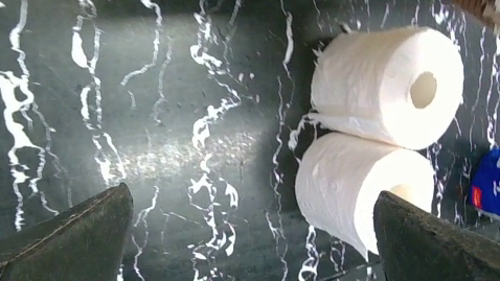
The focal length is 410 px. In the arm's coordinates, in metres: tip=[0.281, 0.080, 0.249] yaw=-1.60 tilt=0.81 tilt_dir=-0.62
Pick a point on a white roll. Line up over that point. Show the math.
White roll: at (384, 87)
Where the gripper would land: (116, 117)
Error right in the picture ≈ 0.203 m
Error up in the picture ≈ 0.024 m
Picture right, in the arm's axes = (cos(yaw), sin(yaw)) = (cos(-1.60), sin(-1.60)) = (-0.029, -1.000)
Picture up, in the arm's axes = (-sin(yaw), cos(yaw)) = (1.000, -0.029)
Move = error right × picture right + error up × picture up = 0.203 × (-0.029, -1.000) + 0.024 × (1.000, -0.029) = (0.018, -0.204) m
New position = tip + move = (0.281, 0.080) + (0.018, -0.204) = (0.299, -0.124) m
Distance to move = √(0.018² + (-0.204)²) = 0.205 m
Lined up before moving (within 0.02 m)? 0.205 ≥ 0.02, so no
